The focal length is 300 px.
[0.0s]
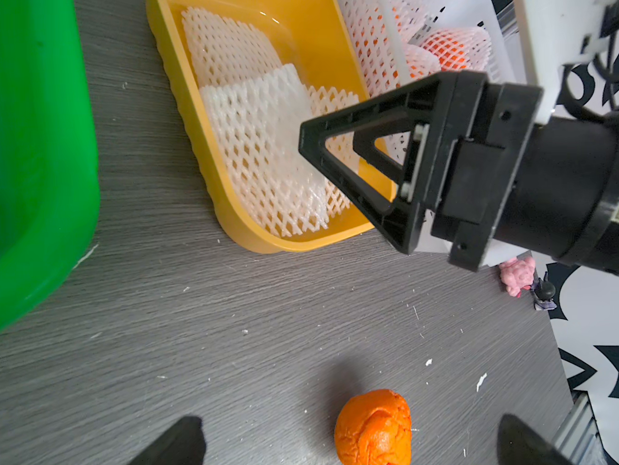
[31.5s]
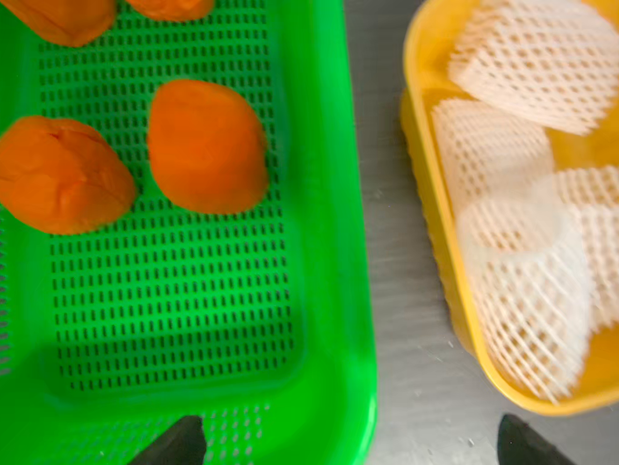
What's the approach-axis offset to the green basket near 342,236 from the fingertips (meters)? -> 0.058m
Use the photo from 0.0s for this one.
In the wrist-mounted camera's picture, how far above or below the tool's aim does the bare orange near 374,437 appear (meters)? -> down 0.125m
